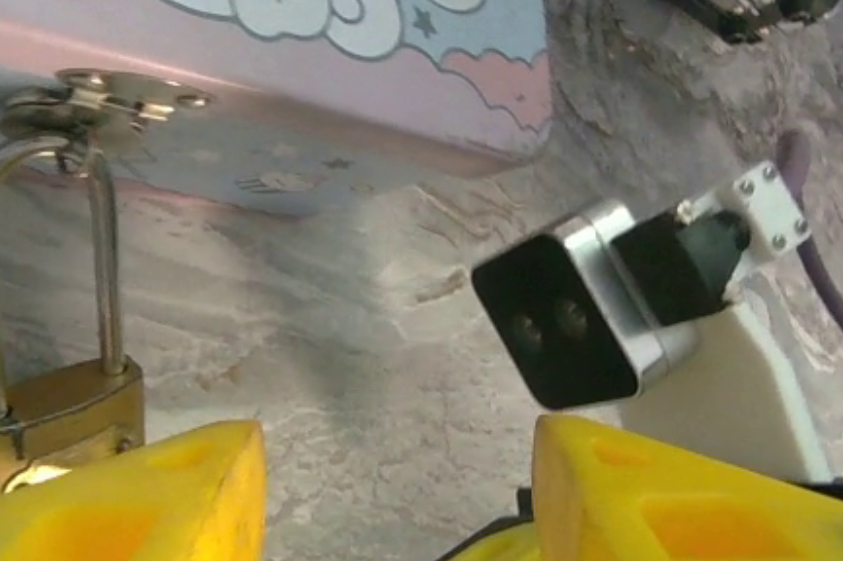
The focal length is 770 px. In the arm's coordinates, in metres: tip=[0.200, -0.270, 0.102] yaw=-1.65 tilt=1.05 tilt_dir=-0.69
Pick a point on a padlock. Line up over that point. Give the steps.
Padlock: at (53, 423)
Spot straight below the gripper: (82, 453)
Gap right in the image ≈ -0.015 m
Gap up in the image ≈ 0.005 m
Image right, in the arm's axes = (cos(yaw), sin(yaw)) = (cos(-1.65), sin(-1.65)) = (-0.079, -0.997)
Image up, in the arm's axes = (-sin(yaw), cos(yaw)) = (0.997, -0.079)
Move = gap right * image right + gap up * image up = -0.015 * (-0.079, -0.997) + 0.005 * (0.997, -0.079) = (0.006, 0.015) m
New position = tip + move = (0.200, -0.270) + (0.006, 0.015) = (0.206, -0.255) m
Distance to move = sqrt(0.006^2 + 0.015^2) = 0.016 m
Lined up before the move (within 0.02 m)? 0.016 < 0.02, so yes
